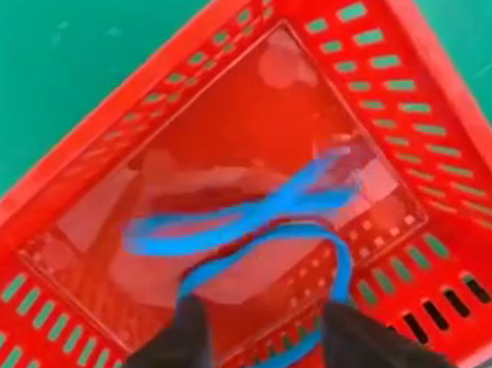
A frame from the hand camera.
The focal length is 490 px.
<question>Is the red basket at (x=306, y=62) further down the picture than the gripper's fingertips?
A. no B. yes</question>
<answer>A</answer>
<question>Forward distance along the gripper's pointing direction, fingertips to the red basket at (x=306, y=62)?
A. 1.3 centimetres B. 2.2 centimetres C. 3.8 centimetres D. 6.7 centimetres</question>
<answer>D</answer>
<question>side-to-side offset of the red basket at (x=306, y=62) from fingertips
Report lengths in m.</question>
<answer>Right 0.015 metres.</answer>
